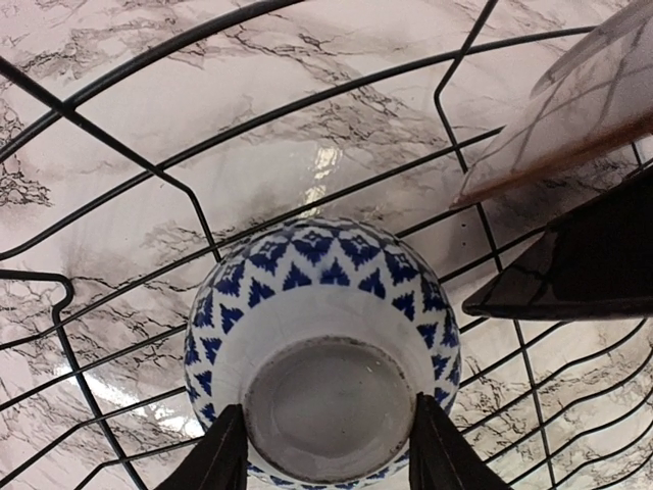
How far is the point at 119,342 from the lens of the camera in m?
0.17

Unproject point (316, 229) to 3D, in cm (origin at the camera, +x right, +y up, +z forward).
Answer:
(0.0, 0.4, 11.7)

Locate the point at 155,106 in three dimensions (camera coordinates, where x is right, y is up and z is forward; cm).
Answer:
(-8.9, 7.5, 16.9)

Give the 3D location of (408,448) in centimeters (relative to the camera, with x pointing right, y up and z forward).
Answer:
(2.9, -6.5, 9.6)

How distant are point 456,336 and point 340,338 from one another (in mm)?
46

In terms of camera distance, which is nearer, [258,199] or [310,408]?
[310,408]

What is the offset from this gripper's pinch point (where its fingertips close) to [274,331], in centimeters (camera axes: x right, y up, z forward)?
(-1.3, 2.7, 0.1)

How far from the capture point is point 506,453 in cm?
16.9

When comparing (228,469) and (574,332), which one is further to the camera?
(574,332)

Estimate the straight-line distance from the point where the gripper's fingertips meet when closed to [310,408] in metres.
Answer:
0.009

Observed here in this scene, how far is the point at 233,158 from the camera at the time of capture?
6.68 inches

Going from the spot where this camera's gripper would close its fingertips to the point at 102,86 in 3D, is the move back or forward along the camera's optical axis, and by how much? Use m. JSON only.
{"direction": "back", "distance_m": 0.034}

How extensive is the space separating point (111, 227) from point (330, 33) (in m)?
0.16

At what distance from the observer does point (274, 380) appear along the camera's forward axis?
0.289 feet

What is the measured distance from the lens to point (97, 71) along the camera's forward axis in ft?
0.56

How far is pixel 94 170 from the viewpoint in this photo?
0.17 metres

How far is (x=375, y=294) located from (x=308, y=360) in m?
0.03

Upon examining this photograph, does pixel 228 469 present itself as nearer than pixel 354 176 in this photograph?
Yes

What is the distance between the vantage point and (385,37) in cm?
17.3

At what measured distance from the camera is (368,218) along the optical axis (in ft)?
0.56

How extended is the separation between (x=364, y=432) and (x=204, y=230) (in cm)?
11.8

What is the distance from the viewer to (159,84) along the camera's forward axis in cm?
17.0

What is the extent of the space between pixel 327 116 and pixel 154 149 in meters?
0.09

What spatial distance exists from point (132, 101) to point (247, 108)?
0.07 meters

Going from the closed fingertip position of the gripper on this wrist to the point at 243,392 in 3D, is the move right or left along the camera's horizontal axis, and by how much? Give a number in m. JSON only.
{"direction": "left", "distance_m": 0.021}
